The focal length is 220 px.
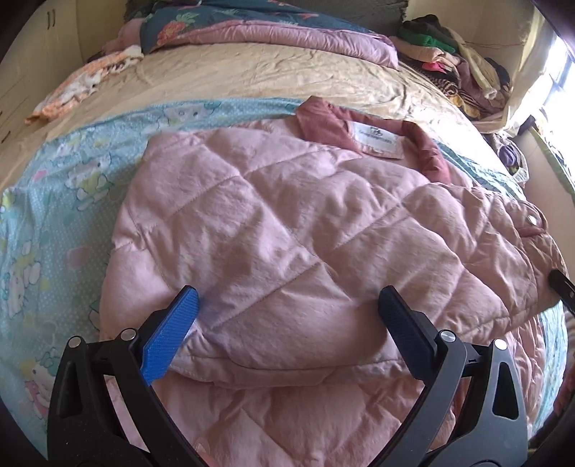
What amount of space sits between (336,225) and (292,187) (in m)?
0.036

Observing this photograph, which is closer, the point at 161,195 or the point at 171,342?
the point at 171,342

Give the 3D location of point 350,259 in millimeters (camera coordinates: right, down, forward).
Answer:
(34, 16, 115)

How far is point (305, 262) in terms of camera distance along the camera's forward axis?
11.2 centimetres

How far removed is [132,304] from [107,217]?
0.142m

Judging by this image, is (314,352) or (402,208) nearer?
(314,352)

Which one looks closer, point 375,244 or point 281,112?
point 375,244

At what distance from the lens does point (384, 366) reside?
0.085 metres

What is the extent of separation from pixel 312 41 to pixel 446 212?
0.922 m

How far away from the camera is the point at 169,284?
0.104 metres

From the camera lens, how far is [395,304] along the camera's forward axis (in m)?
0.088

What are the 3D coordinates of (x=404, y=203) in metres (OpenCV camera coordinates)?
(0.083, -0.018, 0.140)

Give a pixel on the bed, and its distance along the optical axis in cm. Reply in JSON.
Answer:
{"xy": [252, 79], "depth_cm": 39.9}

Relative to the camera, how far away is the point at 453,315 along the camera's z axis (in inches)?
3.73

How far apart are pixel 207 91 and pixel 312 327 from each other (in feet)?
1.418

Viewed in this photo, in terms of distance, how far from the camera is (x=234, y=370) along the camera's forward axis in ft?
0.283

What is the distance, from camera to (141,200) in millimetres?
125

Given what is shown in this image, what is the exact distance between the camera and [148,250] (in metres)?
0.111
